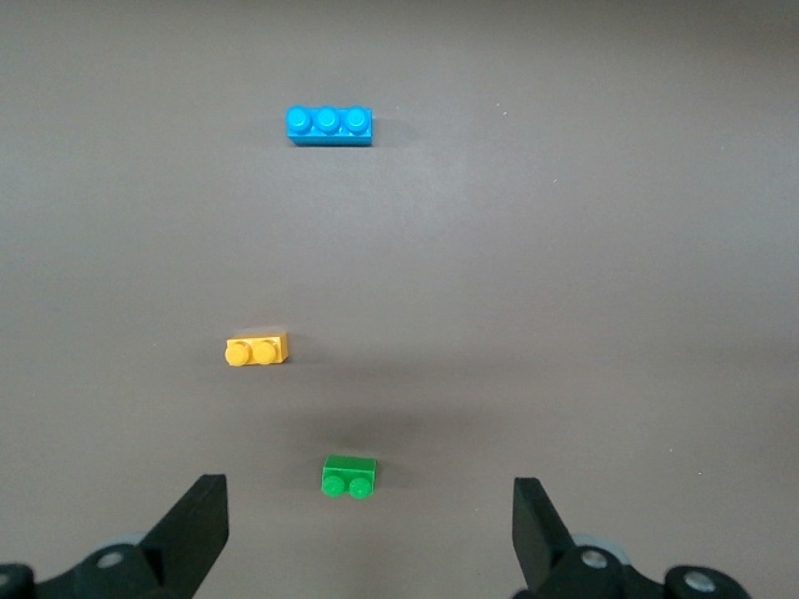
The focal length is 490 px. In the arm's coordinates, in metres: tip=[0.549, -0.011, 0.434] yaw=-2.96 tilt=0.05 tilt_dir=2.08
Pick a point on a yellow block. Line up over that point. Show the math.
Yellow block: at (247, 350)
Going straight down, the gripper lands at: (389, 307)
Error right in the image ~ -0.162 m
Error up in the image ~ -0.037 m
Image right, in the arm's axes = (cos(yaw), sin(yaw)) = (cos(-2.96), sin(-2.96)) = (-0.984, -0.181)
Image up, in the arm's axes = (-sin(yaw), cos(yaw)) = (0.181, -0.984)
Move = error right * image right + error up * image up = -0.162 * (-0.984, -0.181) + (-0.037) * (0.181, -0.984) = (0.153, 0.066) m
New position = tip + move = (0.549, -0.011) + (0.153, 0.066) = (0.702, 0.055) m
Length of the move = sqrt(0.153**2 + 0.066**2) = 0.167 m
Already lined up (within 0.02 m)? 0.167 >= 0.02, so no
